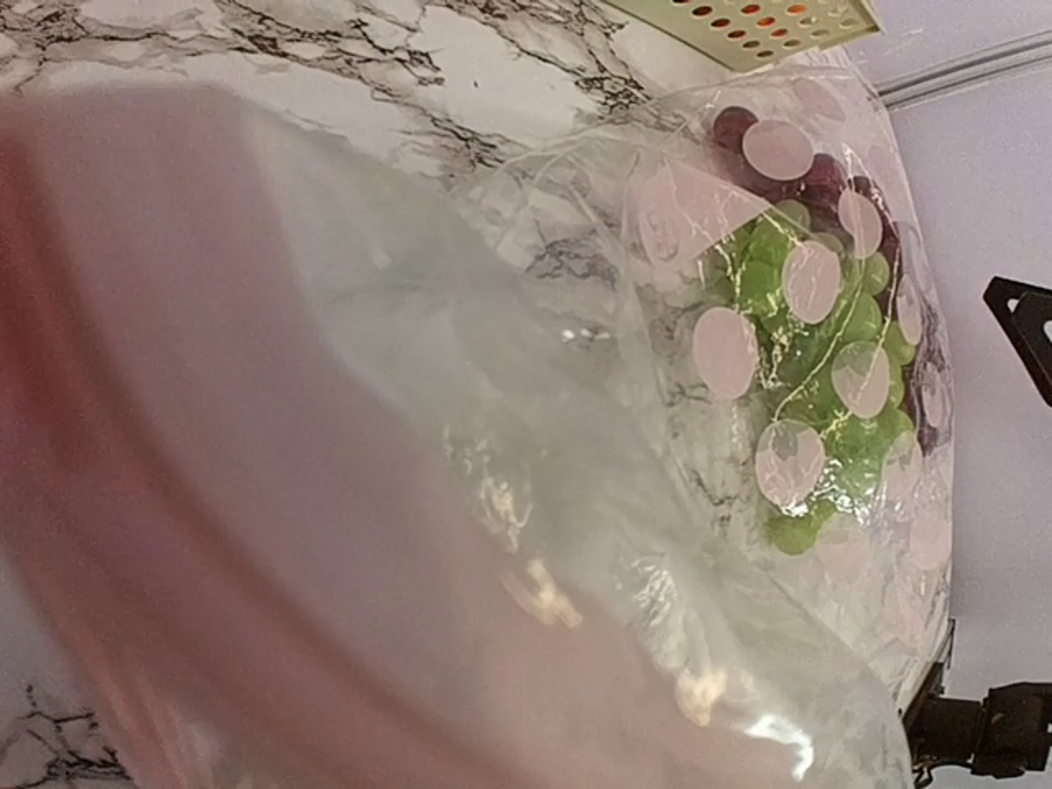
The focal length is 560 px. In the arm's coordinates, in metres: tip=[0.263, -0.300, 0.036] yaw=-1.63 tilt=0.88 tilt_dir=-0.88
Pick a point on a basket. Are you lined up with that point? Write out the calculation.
Basket: at (747, 33)
Where the gripper would land, going straight down: (461, 660)
Error right in the picture ~ 0.124 m
Error up in the picture ~ 0.232 m
Picture right, in the arm's axes = (cos(yaw), sin(yaw)) = (cos(-1.63), sin(-1.63)) = (-0.059, -0.998)
Picture up, in the arm's axes = (-sin(yaw), cos(yaw)) = (0.998, -0.059)
Move = error right * picture right + error up * picture up = 0.124 * (-0.059, -0.998) + 0.232 * (0.998, -0.059) = (0.224, -0.137) m
Goal = tip + move = (0.263, -0.300) + (0.224, -0.137) = (0.487, -0.437) m
Length of the move = sqrt(0.224**2 + (-0.137)**2) = 0.263 m
Lined up (within 0.02 m)? 0.263 >= 0.02, so no
